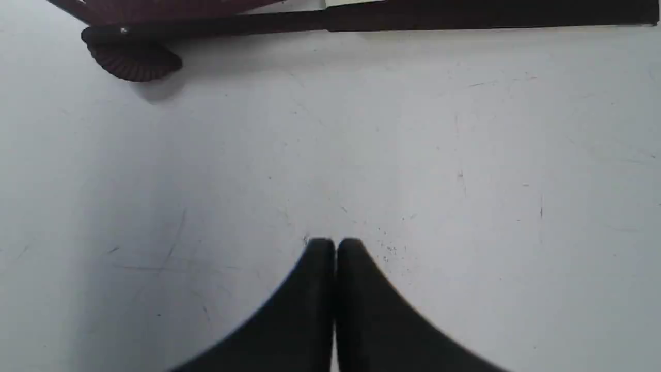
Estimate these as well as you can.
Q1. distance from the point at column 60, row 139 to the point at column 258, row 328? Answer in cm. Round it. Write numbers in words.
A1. Twenty-seven centimetres.

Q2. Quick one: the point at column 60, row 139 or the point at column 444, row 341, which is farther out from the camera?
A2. The point at column 60, row 139.

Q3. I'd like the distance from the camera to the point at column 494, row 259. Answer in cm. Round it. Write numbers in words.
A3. Twenty-eight centimetres.

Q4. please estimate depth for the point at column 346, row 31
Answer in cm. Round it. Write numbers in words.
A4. Twenty-eight centimetres.

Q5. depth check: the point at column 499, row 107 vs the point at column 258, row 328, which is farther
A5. The point at column 499, row 107.

